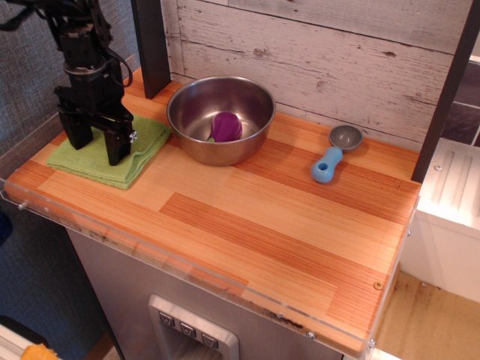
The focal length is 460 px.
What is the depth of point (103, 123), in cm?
47.8
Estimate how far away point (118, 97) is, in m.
0.482
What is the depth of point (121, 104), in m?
0.473
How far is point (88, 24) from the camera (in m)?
0.430
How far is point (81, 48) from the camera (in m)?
0.422
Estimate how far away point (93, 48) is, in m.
0.427
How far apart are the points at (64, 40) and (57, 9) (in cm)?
3.8
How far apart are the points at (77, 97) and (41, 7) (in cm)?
10.5
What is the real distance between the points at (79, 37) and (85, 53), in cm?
1.6
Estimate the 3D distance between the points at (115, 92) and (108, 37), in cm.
5.8
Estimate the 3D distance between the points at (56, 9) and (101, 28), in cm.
5.0
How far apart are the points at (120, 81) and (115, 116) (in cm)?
4.7
